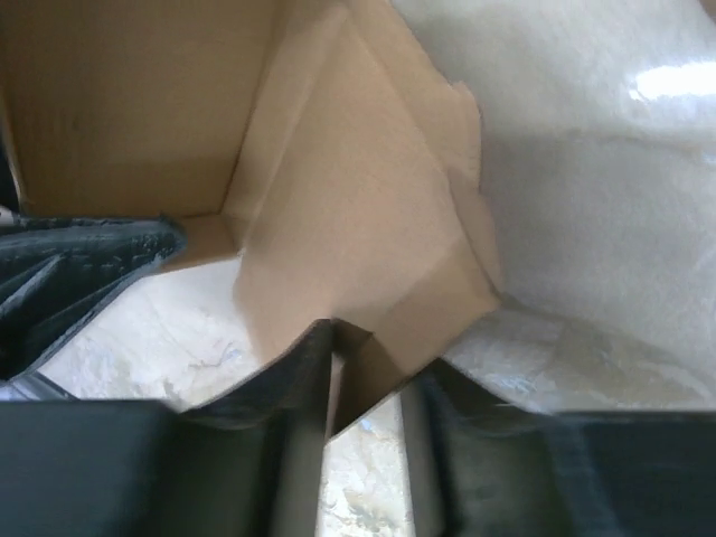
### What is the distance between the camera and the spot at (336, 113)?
Around 14.2 cm.

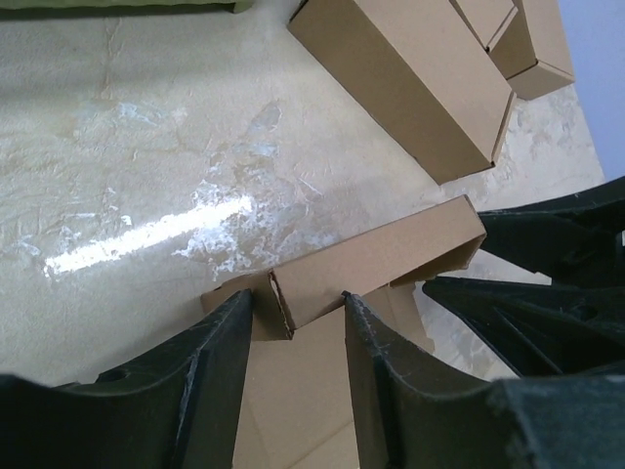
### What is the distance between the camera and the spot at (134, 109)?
Around 19.7 cm.

